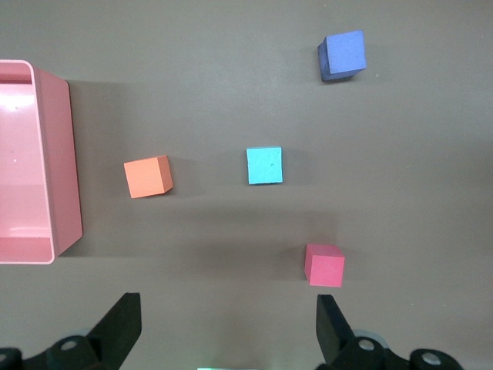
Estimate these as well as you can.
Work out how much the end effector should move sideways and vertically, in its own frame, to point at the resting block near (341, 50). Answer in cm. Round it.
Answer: It's 16 cm right and 25 cm up in the gripper's frame.
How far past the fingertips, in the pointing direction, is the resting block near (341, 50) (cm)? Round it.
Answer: Close to 33 cm.
